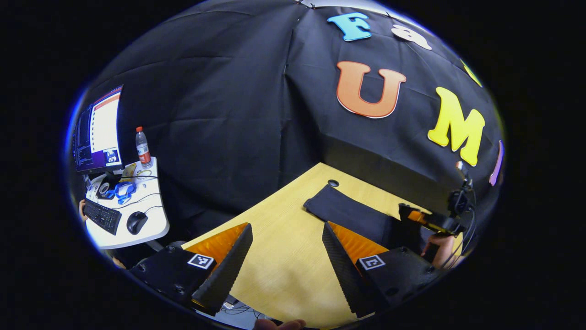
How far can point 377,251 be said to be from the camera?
3.26 inches

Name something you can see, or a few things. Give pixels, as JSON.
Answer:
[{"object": "side desk", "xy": [154, 220]}]
